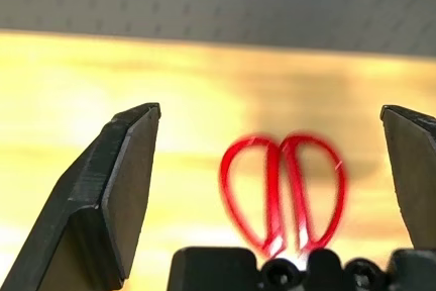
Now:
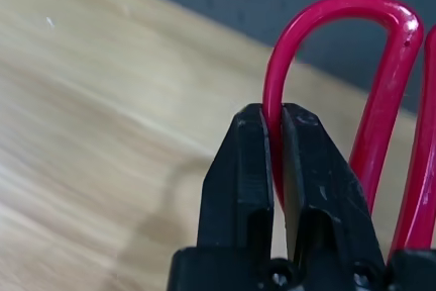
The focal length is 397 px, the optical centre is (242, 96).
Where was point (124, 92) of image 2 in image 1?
[52, 125]
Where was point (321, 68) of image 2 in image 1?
[207, 38]
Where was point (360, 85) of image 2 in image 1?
[244, 39]
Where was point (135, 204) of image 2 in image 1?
hidden
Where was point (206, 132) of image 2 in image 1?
hidden
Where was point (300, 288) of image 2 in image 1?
on the gripper
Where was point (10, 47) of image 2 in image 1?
out of view
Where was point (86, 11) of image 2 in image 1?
out of view
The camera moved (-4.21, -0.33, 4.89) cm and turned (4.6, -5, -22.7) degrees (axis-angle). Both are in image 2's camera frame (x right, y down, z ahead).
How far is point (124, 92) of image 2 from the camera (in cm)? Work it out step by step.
Match in image 1: (52, 125)
Lens distortion: small
Without the rotation = (52, 125) rotated by (-4.6, 5, 22.7) degrees = (89, 88)
Disparity in x = 89 - 124 = -35 px
Pixels from centre = 89 - 242 = -153 px
Depth = (focal length × move right - pixels from centre × move ahead) / disparity = (397 × (-4.21) - (-153) × 4.89) / (-35) = (-1671.37 - (-748.17)) / (-35) = -923.2 / (-35) = 26.4 cm
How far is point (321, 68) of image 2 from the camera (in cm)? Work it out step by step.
Match in image 1: (207, 38)
Lens distortion: small
Without the rotation = (207, 38) rotated by (-4.6, 5, 22.7) degrees = (260, 67)
Disparity in x = 260 - 321 = -61 px
Pixels from centre = 260 - 242 = 18 px
Depth = (focal length × move right - pixels from centre × move ahead) / disparity = (397 × (-4.21) - 18 × 4.89) / (-61) = (-1671.37 - 88.02) / (-61) = -1759.39 / (-61) = 28.8 cm
